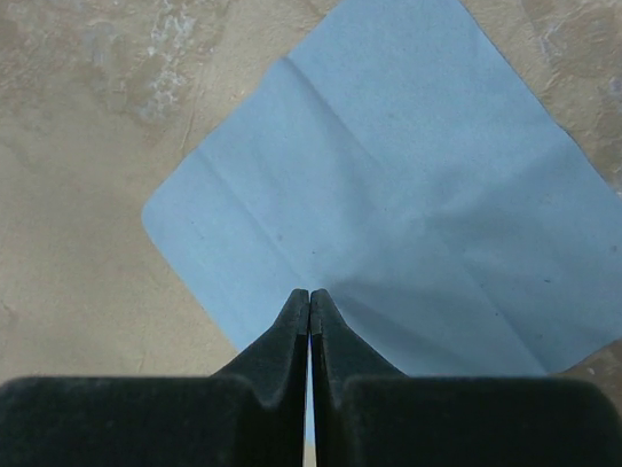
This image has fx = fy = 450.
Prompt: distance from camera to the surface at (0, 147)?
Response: 19.4 cm.

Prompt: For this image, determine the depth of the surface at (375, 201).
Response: 15.1 cm.

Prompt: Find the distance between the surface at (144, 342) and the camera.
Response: 19.2 cm.

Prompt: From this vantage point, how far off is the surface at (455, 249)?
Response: 14.7 cm.

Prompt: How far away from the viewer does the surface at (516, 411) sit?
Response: 3.2 cm.

